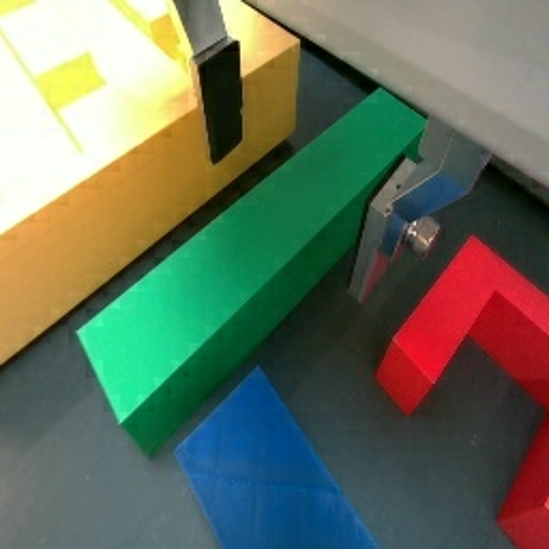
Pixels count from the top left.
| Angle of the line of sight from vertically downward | 36° |
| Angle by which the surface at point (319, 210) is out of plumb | 90° |
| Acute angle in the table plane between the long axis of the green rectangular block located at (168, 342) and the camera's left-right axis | 43° |
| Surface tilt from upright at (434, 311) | 89° |
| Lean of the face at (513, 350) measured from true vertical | 1° |
